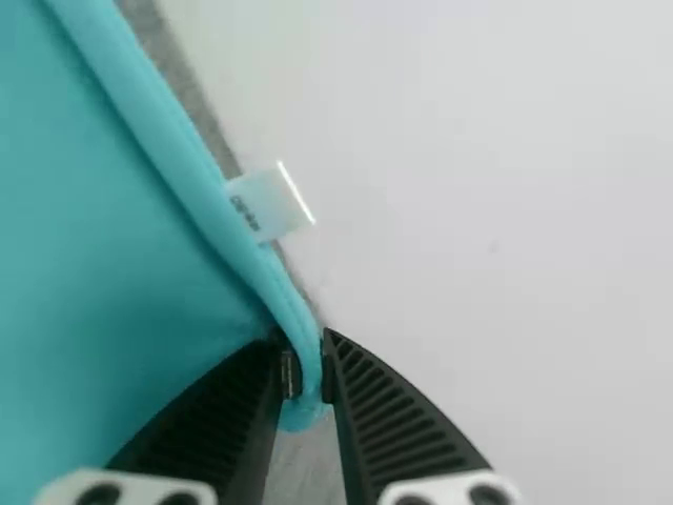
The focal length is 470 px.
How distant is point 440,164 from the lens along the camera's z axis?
25.9 centimetres

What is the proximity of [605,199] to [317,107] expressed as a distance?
0.159 meters

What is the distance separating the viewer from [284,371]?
0.118 meters

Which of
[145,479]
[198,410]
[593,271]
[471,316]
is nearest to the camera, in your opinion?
[145,479]

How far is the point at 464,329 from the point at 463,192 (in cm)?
9.5

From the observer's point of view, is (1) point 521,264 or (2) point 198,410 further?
(1) point 521,264

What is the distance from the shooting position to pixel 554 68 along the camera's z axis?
0.223 metres

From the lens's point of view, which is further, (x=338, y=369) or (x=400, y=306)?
(x=400, y=306)

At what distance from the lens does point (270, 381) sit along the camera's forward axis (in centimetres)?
10.8

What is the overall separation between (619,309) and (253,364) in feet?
0.781

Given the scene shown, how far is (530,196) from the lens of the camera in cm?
25.5

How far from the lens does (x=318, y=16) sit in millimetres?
238

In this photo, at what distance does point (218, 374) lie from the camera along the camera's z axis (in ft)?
0.348

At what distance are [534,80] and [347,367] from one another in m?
0.182

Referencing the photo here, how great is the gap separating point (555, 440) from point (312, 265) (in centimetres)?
20.9

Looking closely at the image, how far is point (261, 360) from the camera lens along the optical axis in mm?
115

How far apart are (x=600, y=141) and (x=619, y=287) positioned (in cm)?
8.5

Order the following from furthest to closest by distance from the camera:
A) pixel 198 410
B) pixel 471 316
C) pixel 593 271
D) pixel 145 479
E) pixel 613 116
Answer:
pixel 471 316 → pixel 593 271 → pixel 613 116 → pixel 198 410 → pixel 145 479

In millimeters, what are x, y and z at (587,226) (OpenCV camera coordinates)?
(128, -14, 254)

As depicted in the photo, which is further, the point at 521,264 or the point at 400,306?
the point at 400,306

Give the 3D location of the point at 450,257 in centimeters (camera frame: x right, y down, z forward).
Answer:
(6.2, 0.2, 28.5)

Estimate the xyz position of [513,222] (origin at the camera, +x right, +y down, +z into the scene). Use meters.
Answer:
(0.093, -0.017, 0.264)

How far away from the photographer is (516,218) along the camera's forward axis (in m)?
0.262
